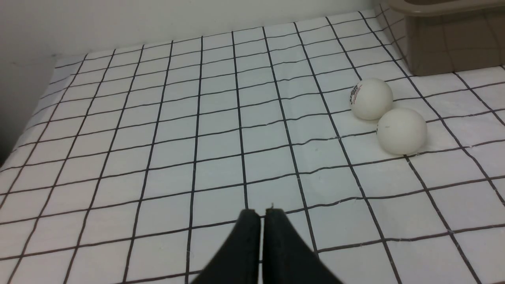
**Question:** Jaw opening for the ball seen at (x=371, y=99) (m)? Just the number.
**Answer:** 0.040

